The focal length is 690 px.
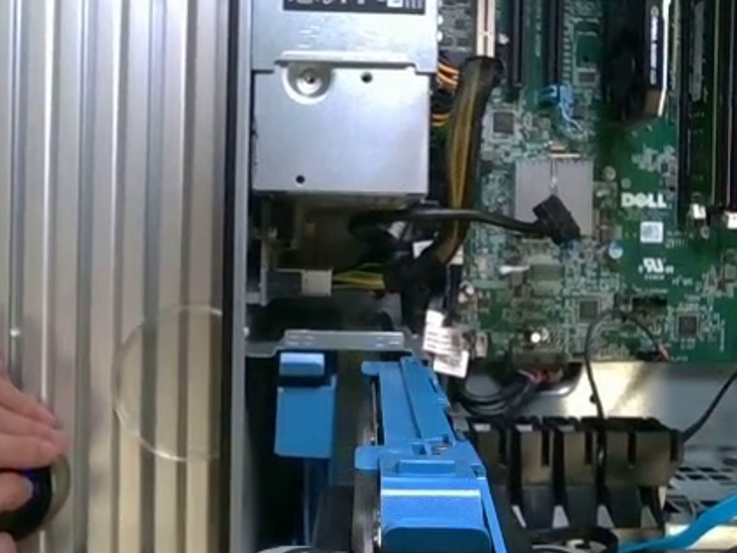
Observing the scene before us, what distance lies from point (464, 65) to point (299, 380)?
0.163 meters

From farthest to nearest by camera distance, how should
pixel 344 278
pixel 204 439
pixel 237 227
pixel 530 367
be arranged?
pixel 204 439
pixel 530 367
pixel 344 278
pixel 237 227

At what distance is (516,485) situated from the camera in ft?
1.075

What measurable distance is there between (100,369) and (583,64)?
0.338 meters

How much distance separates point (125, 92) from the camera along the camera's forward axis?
0.410 metres

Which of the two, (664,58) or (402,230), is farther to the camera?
(402,230)

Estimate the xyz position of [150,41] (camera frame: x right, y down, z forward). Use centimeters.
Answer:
(-13.2, -14.2, 40.9)

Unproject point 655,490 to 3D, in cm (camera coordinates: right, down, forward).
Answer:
(13.5, 10.1, 32.8)

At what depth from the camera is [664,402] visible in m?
0.420

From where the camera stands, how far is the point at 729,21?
38.7cm

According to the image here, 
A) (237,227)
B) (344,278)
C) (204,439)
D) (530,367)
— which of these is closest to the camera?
(237,227)

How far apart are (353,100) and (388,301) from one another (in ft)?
0.500

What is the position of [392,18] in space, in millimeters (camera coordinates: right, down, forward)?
(8, -92, 242)

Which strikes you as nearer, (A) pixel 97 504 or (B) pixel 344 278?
(B) pixel 344 278

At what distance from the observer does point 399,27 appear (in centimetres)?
24.2

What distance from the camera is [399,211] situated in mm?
311

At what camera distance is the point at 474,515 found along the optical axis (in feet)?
0.340

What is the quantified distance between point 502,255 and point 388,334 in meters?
0.158

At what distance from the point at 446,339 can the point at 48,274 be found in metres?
0.246

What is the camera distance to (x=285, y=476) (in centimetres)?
29.9

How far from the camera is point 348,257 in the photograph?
0.385 metres

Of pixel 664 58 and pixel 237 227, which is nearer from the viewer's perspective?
pixel 237 227

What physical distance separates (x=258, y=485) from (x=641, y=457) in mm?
178
